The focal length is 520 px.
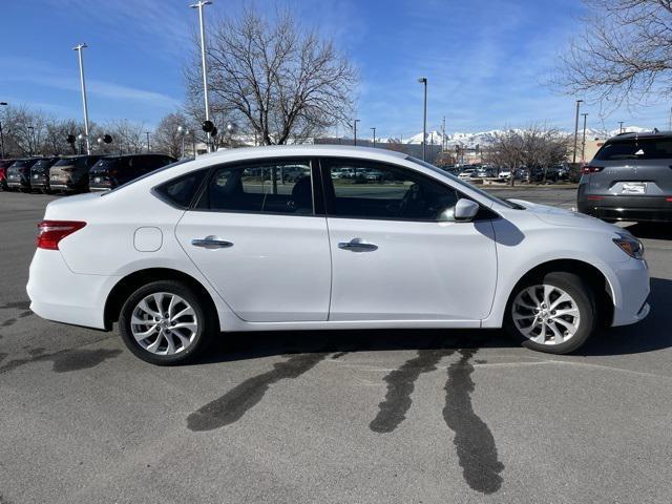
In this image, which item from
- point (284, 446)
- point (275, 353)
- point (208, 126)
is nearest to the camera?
point (284, 446)

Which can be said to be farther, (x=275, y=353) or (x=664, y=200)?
(x=664, y=200)

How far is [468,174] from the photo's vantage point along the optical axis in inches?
2095

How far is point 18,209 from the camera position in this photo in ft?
58.7

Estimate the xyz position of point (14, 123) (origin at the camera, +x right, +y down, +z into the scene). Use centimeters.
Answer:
(-4761, -1903, 7631)

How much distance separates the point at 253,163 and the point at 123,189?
3.38 ft

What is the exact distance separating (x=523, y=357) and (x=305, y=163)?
2.33 m

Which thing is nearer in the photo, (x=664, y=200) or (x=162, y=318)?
(x=162, y=318)

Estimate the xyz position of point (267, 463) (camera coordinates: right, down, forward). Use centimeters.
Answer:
(-37, 113, 276)

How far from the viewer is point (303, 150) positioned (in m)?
4.09

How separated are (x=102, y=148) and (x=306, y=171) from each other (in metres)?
82.1

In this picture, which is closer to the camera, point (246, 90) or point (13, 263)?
point (13, 263)

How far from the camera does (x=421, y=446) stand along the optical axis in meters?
2.90

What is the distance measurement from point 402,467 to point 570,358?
208 centimetres

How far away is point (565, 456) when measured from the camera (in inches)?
110

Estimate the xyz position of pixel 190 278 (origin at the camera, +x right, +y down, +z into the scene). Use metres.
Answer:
(-1.11, 0.20, 3.93)

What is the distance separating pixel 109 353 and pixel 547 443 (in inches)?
134

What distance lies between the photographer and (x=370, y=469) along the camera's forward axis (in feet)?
8.80

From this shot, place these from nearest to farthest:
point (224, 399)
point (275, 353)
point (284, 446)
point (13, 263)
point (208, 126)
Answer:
point (284, 446) → point (224, 399) → point (275, 353) → point (13, 263) → point (208, 126)

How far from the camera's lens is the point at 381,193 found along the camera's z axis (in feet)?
13.5

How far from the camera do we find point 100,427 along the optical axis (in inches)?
123

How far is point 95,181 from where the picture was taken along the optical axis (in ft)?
63.6

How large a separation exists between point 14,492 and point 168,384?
1.27m
